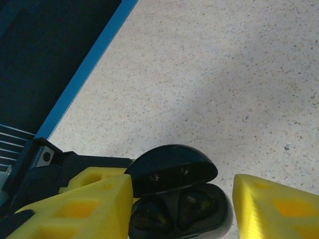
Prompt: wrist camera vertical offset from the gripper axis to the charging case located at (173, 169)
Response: Up 0.2 cm.

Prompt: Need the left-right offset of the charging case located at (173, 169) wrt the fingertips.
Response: Left 0.4 cm.

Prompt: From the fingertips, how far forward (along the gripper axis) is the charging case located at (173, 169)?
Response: 0.7 cm.

